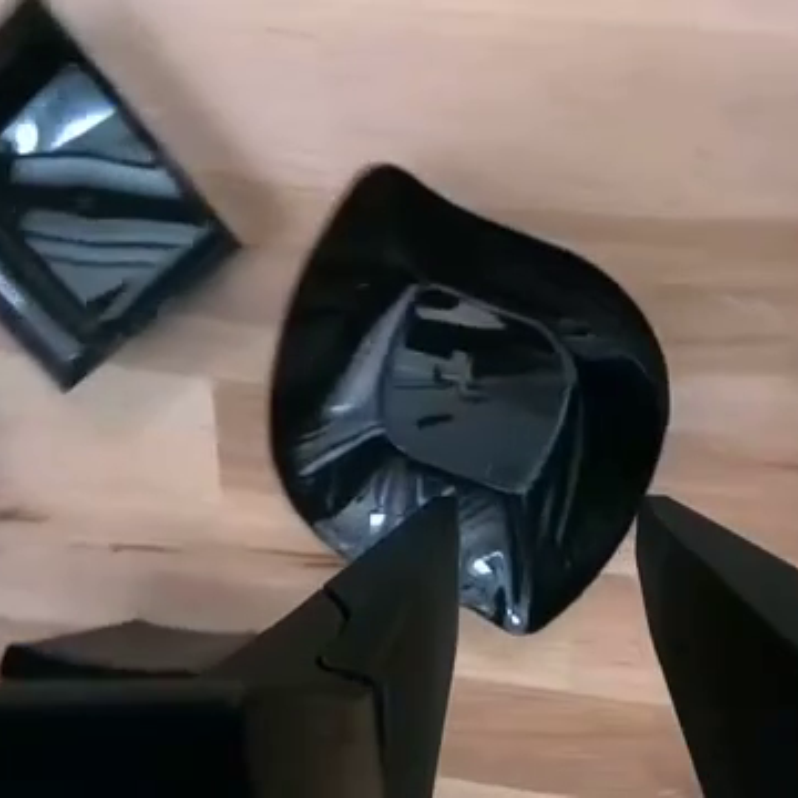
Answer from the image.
In tool terms, how much left/right and up/down until the tool tip points at the square plate near (56,189), in inches? No need to be exact.
=> 4in to the left and 2in up
remaining gripper advance to the square plate near (56,189), in inches? No need to be exact.
=> approximately 3in
How far ahead along the tool axis is the rounded plate near (466,411) from the TCP, in inches? No need to be exact.
=> approximately 2in
Which way should the end effector shift to line up with the rounded plate near (466,411), left or right?
=> left
